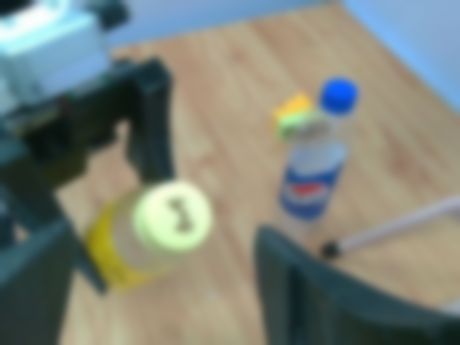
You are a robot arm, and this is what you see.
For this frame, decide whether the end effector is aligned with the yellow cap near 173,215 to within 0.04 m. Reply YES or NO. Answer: YES
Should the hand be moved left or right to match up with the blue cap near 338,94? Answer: right
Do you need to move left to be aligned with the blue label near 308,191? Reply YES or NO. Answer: NO
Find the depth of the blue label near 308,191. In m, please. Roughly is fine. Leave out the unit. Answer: 0.46
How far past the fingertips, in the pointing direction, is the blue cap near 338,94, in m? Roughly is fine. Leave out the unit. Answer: 0.22
